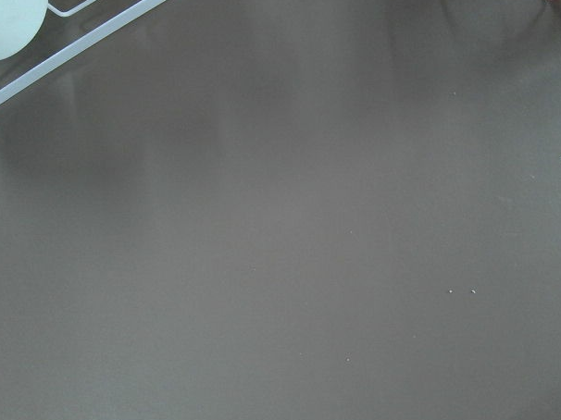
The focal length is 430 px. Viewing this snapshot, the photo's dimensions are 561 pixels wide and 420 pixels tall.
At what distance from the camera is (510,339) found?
1.077 ft

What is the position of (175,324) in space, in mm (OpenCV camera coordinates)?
(-82, 90, 338)

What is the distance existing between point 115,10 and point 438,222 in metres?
0.304

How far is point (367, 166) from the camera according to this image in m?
0.335

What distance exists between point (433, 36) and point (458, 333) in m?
0.231

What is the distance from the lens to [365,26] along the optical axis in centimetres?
33.7

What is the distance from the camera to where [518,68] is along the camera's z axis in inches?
13.07

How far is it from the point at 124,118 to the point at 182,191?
7.4 centimetres

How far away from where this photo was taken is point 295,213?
336 mm

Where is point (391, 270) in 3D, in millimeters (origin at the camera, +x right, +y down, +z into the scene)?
(86, 47, 332)

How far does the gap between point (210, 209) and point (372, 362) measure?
0.568ft

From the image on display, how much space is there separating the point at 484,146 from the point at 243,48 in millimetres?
202

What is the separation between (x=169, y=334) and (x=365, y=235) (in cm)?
17.1

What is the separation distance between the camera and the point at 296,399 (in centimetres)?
33.3

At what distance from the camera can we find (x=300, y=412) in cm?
33.3

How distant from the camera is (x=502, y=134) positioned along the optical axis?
1.088ft

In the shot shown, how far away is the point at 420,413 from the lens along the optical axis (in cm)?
32.9

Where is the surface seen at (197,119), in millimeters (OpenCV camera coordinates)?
(-65, -71, 340)
